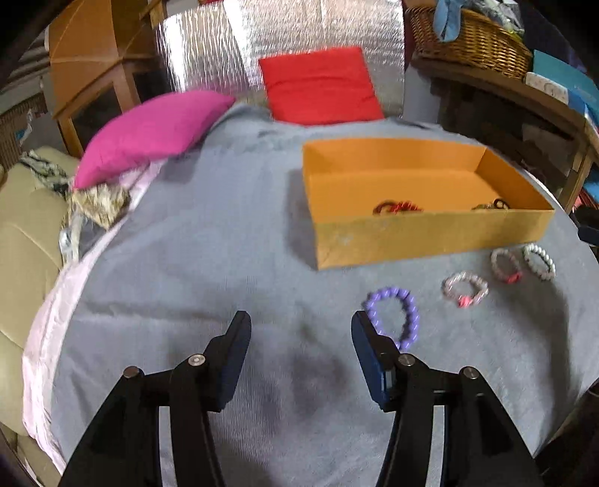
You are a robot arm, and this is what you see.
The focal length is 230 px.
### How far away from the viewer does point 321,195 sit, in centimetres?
Somewhere near 31.7 centimetres.

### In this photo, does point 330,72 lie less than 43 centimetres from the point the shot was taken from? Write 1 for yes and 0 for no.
0

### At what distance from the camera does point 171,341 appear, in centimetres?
That's 19.3 centimetres.

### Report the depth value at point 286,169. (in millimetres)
Approximately 399 millimetres.

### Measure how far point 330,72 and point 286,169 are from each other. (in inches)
Around 22.7 inches.

